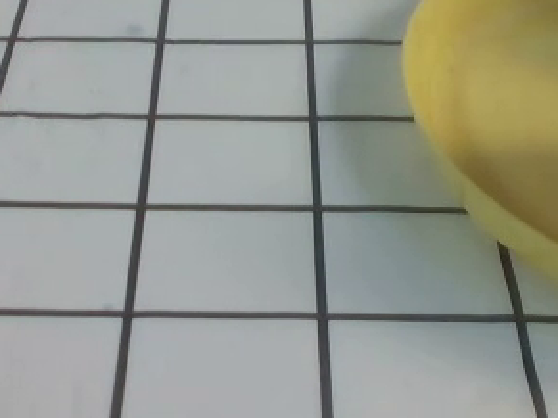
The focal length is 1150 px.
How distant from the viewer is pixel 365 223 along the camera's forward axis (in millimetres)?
314

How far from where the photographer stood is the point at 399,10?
392 millimetres

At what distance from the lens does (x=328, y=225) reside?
313mm

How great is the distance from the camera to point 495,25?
379mm

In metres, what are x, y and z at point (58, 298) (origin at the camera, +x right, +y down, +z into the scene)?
(-0.056, 0.023, 0.293)

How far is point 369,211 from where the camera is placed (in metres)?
0.317

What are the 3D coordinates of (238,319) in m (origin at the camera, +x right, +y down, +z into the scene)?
(-0.010, 0.028, 0.288)

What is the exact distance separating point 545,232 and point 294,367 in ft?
0.261

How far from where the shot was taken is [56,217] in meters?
0.315

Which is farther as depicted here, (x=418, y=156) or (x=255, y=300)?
(x=418, y=156)

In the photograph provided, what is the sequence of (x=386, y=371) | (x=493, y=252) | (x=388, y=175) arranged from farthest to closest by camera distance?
1. (x=388, y=175)
2. (x=493, y=252)
3. (x=386, y=371)

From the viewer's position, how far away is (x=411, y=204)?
319mm

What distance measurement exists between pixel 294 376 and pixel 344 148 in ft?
0.285

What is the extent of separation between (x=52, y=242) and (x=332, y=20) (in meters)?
0.133

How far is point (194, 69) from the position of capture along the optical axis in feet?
1.203

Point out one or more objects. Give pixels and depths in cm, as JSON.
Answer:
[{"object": "yellow plate", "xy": [528, 52], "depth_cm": 36.9}]

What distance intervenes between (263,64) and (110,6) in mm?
63

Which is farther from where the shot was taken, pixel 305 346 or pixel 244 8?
pixel 244 8
